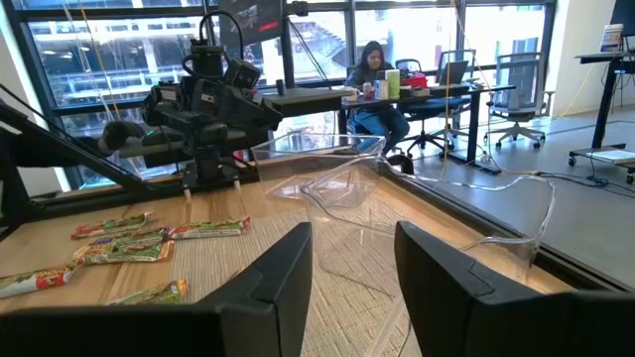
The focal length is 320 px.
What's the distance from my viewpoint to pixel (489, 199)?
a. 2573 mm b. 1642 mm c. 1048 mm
a
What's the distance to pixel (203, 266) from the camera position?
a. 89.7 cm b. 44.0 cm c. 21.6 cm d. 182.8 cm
b
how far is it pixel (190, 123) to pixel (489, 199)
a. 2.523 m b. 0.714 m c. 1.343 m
a
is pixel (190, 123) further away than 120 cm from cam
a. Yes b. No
b
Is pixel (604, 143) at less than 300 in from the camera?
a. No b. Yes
b
